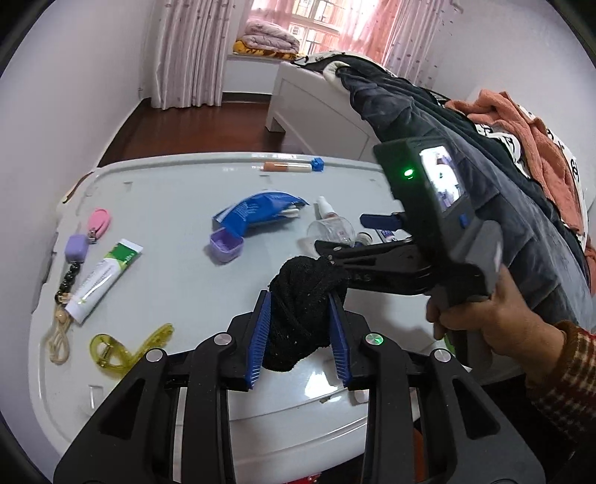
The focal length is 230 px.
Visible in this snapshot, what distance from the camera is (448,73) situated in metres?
1.729

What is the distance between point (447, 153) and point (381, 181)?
0.321 m

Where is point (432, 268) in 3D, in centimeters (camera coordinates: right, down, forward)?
(8.3, 1.7, 12.7)

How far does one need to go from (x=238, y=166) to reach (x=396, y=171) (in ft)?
0.966

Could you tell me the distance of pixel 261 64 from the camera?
4.780ft

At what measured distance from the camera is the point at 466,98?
167.4 centimetres

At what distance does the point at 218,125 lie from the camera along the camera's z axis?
1302 millimetres

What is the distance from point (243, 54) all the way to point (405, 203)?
6.370ft

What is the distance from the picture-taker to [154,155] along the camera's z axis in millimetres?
961

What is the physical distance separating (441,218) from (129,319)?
0.855ft

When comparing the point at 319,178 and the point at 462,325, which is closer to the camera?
the point at 462,325

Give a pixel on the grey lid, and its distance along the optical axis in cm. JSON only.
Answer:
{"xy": [178, 276], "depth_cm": 21.0}

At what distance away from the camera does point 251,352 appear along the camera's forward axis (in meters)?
0.075

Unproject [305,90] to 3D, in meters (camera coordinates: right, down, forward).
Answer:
(0.026, -0.681, 0.871)

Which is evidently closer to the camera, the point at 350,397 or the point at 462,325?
the point at 462,325

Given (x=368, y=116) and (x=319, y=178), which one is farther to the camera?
(x=368, y=116)

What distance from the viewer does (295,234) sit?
0.951 feet

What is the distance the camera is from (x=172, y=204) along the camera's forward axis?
26.9 centimetres
